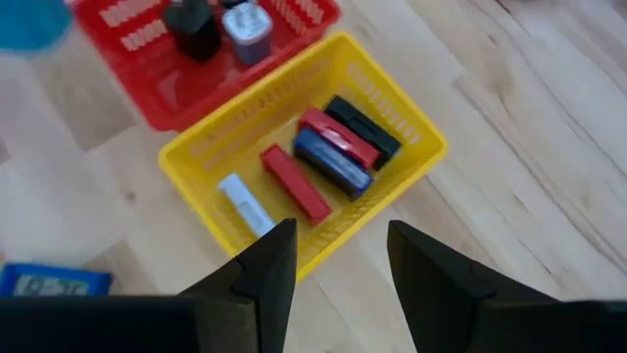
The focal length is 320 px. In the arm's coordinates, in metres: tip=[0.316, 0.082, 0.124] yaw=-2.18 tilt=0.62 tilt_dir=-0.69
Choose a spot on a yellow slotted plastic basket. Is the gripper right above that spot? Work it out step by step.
Yellow slotted plastic basket: pixel (411, 156)
Spot straight below the gripper: (324, 245)
Offset right in the image ≈ 0.066 m
Offset up in the image ≈ 0.064 m
Image right, in the arm's axes = (cos(yaw), sin(yaw)) = (cos(-2.18), sin(-2.18)) = (-0.572, -0.820)
Image up, in the arm's axes = (-sin(yaw), cos(yaw)) = (0.820, -0.572)
Move = offset right × image right + offset up × image up = 0.066 × (-0.572, -0.820) + 0.064 × (0.820, -0.572) = (0.015, -0.091) m
Goal = tip + move = (0.316, 0.082) + (0.015, -0.091) = (0.331, -0.009) m
Distance to move = √(0.015² + (-0.091)²) = 0.092 m
Lined up (within 0.02 m)? 0.092 ≥ 0.02, so no
